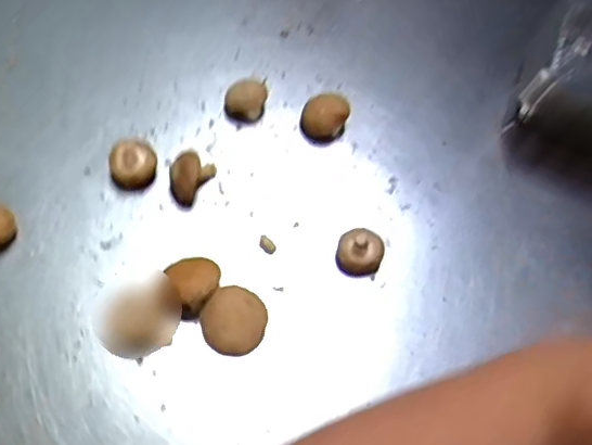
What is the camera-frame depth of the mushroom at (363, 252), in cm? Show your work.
Edge pixels: (335, 251), (385, 251)
True span across the view ≈ 4.3 cm
Span in pixels = 385 - 335 = 50 px
Focal length ≈ 640 px
Distance from the camera = focal length * true span / span in pixels = 640 * 4.3 / 50 = 55.0 cm
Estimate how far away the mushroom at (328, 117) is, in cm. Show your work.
Edge pixels: (325, 92), (325, 143)
True span across the view ≈ 4.9 cm
Span in pixels = 143 - 92 = 51 px
Distance from the camera = focal length * true span / span in pixels = 640 * 4.9 / 51 = 61.5 cm
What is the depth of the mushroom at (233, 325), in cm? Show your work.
Edge pixels: (234, 285), (234, 357)
True span across the view ≈ 5.8 cm
Span in pixels = 357 - 285 = 72 px
Distance from the camera = focal length * true span / span in pixels = 640 * 5.8 / 72 = 51.6 cm
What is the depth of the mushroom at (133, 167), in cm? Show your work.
Edge pixels: (133, 137), (133, 191)
True span across the view ≈ 4.9 cm
Span in pixels = 191 - 137 = 54 px
Distance from the camera = focal length * true span / span in pixels = 640 * 4.9 / 54 = 58.1 cm
